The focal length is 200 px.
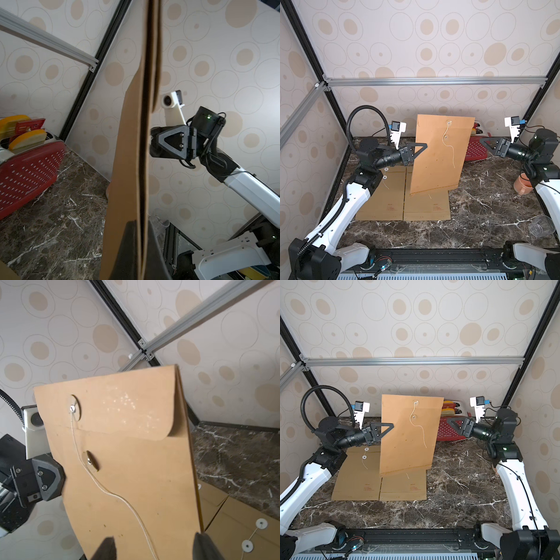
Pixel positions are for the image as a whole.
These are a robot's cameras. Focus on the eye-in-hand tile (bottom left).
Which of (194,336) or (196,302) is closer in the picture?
(196,302)

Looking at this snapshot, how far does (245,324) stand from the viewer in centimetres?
49.2

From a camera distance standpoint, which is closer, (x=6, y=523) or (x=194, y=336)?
(x=6, y=523)

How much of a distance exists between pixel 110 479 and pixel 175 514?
7.7 centimetres

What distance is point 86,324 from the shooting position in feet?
2.694

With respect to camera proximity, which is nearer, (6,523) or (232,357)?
(6,523)

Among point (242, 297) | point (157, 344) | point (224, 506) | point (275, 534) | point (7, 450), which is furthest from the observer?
point (157, 344)

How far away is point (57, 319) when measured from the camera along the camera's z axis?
0.782 m

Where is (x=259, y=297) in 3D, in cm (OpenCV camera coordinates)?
(26.4, -24.9, 42.5)

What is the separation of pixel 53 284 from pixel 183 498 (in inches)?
34.83

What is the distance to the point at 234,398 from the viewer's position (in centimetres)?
70.7

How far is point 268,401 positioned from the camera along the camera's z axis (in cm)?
59.4

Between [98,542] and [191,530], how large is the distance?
0.185 m

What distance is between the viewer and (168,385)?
0.365ft

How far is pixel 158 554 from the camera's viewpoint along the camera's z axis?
0.182 m

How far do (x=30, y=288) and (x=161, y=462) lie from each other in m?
0.855

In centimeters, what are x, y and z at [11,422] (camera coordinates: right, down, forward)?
(-45.1, 1.1, 73.9)

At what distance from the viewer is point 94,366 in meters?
0.838

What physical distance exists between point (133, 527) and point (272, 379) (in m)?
0.553

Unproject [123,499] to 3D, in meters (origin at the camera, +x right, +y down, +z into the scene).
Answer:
(-0.015, 0.073, 0.190)

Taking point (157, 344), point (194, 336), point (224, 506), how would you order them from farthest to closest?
point (157, 344), point (194, 336), point (224, 506)

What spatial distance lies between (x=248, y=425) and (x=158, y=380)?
746 millimetres

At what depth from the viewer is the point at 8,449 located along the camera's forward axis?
374 millimetres
